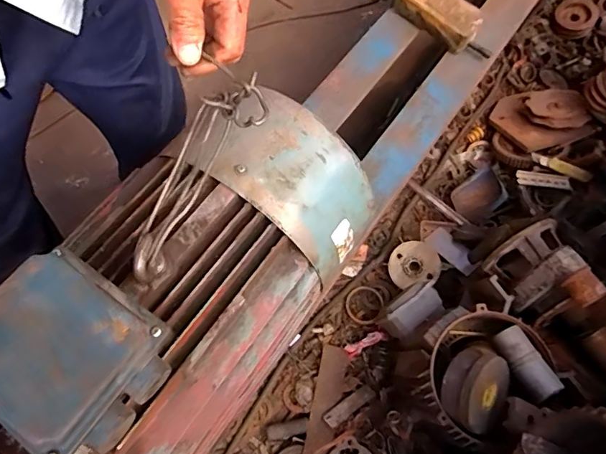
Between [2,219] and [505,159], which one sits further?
[505,159]

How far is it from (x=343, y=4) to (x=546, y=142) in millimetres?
769

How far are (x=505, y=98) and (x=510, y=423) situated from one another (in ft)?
2.774

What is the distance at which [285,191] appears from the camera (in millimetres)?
458

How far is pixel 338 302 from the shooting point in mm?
1019

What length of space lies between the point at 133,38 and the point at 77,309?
1.237ft

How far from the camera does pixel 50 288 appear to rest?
0.331m

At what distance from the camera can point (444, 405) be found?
2.478ft

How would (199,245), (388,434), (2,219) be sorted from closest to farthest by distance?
(199,245) < (2,219) < (388,434)

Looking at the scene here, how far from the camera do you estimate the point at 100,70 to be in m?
0.559

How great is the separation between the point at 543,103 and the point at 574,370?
0.655m

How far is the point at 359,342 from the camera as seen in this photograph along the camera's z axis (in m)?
0.986

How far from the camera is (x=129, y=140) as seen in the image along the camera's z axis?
0.692 m

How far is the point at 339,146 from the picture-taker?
0.489 metres

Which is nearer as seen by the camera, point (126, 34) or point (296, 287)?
point (296, 287)

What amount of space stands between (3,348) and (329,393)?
754mm

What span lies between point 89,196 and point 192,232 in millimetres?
841

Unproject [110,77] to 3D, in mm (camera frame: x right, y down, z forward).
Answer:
(-241, -186, 565)

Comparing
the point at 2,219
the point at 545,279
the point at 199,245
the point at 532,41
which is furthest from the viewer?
the point at 532,41

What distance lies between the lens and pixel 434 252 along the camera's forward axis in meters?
1.042

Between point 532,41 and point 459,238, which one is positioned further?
point 532,41

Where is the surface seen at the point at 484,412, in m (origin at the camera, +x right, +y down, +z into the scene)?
(0.291, 0.298, 0.741)

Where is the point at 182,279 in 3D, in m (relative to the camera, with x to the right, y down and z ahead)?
(-0.111, 0.048, 0.418)
